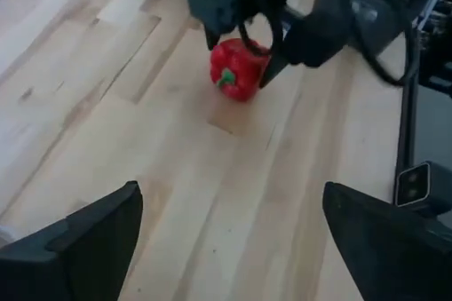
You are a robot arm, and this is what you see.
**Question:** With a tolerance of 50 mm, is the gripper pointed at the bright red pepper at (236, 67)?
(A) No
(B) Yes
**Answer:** (B)

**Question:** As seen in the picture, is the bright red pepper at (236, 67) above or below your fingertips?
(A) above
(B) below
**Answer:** (A)

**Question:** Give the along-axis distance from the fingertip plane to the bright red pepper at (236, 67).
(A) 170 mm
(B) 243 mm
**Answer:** (B)

